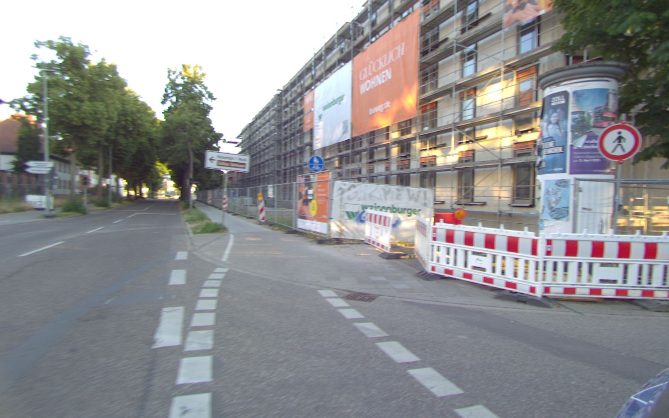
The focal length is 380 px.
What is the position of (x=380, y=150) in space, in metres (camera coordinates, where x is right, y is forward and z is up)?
(3.43, 28.38, 4.20)

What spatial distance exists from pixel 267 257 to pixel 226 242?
3426mm

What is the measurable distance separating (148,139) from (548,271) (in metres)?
64.1

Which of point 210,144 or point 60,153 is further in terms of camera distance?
point 210,144

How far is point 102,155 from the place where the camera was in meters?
42.5

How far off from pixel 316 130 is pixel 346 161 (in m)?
5.75

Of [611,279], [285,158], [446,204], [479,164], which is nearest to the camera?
[611,279]

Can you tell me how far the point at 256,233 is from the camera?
15.1 m

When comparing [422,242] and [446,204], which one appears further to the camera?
[446,204]

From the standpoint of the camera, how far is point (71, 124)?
29018 mm

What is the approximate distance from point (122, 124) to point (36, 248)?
36558mm

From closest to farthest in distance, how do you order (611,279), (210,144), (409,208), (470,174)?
(611,279) → (409,208) → (470,174) → (210,144)

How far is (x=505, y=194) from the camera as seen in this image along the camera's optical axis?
57.7 ft

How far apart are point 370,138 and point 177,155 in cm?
2035

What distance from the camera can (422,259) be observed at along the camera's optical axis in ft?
28.5

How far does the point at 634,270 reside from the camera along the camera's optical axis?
8.74 meters

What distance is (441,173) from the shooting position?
21.8 m

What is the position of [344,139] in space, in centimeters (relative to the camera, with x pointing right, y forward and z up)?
(89, 3445, 601)

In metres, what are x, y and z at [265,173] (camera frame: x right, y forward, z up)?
(-11.40, 63.25, 5.61)

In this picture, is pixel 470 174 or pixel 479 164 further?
pixel 470 174

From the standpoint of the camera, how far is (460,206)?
1954 cm

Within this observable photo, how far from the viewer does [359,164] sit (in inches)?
1208

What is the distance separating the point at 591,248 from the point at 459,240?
2.03m
